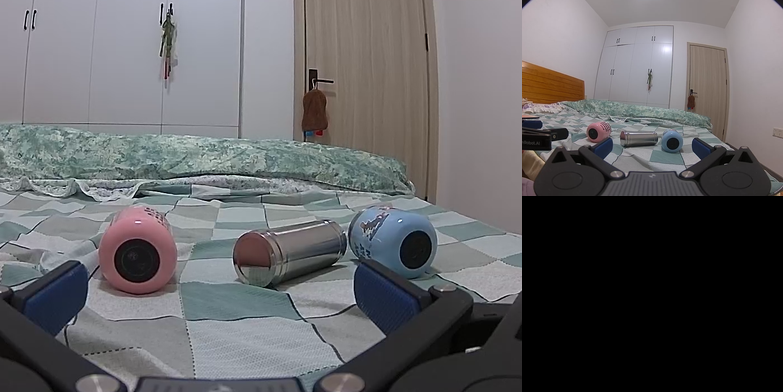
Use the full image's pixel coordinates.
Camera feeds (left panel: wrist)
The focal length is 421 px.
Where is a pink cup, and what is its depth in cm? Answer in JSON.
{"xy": [138, 259], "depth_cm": 39.9}
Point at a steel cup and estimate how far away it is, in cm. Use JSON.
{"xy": [288, 250], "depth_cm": 44.0}
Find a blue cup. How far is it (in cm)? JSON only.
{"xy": [395, 242], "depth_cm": 44.3}
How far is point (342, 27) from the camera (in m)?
2.308
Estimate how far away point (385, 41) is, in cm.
231.5
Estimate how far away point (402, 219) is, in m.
0.454
